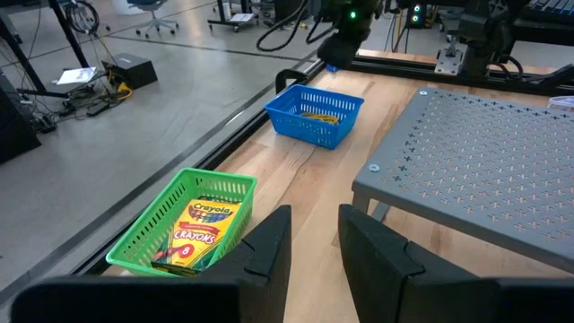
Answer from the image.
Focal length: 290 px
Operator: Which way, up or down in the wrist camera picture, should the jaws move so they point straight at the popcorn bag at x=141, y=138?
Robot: not found
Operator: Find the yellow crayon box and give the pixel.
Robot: x=202, y=228
